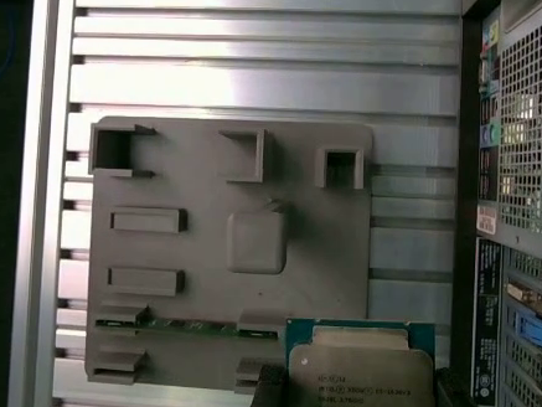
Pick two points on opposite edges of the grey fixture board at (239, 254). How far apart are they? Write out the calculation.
True size ≈ 21.5 cm
Endpoints: (90, 250), (367, 259)
Apparent size = √((367 - 90)² + (259 - 250)²) = 277 px
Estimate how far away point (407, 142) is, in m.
0.376
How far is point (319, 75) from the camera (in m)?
0.383
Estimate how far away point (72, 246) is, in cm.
39.3
